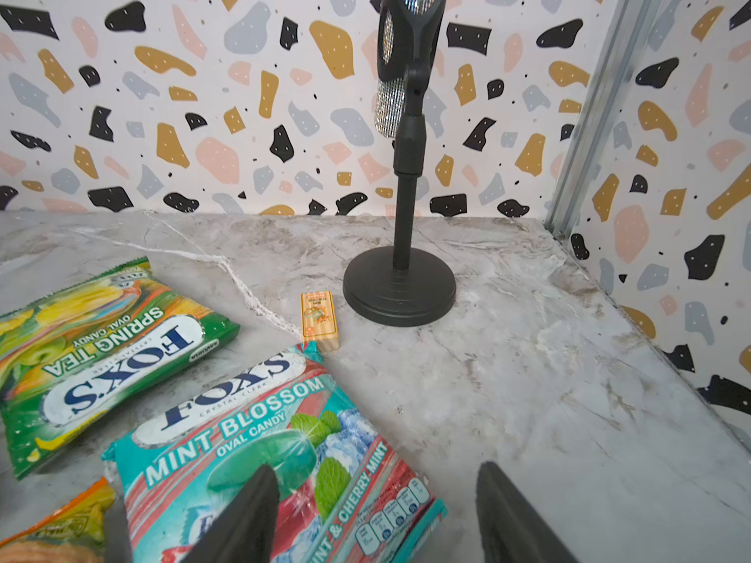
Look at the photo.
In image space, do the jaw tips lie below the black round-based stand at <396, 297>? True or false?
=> True.
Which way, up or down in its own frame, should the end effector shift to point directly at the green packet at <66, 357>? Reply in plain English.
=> In gripper coordinates, pointing straight at the green packet at <66, 357> requires the gripper to move down.
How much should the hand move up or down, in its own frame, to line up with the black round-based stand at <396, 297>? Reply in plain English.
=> The gripper's vertical error to the black round-based stand at <396, 297>, expressed in its own frame, is 2.0in down.
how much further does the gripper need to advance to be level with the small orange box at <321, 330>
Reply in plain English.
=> The along-axis distance from the fingertips to the small orange box at <321, 330> works out to 6.6in.
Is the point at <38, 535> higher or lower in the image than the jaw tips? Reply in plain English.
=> The point at <38, 535> is lower in the image.
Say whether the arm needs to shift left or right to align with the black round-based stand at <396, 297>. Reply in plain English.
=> The black round-based stand at <396, 297> is positioned to the gripper's right.
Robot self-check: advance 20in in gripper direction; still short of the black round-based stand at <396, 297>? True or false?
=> False.
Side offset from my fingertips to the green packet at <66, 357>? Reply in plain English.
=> Measured sideways from the fingers, the position of the green packet at <66, 357> is 8.1in to the left.
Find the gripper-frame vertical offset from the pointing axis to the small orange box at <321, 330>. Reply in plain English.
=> The gripper's vertical error to the small orange box at <321, 330>, expressed in its own frame, is 2.3in down.
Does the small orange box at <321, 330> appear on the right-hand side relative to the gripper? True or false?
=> False.
